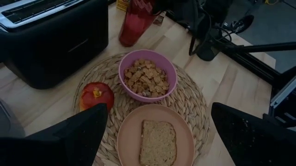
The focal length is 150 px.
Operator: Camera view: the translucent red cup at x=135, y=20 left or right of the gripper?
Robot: Pretty sure it's left.
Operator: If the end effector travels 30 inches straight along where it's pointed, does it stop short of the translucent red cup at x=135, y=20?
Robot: No.
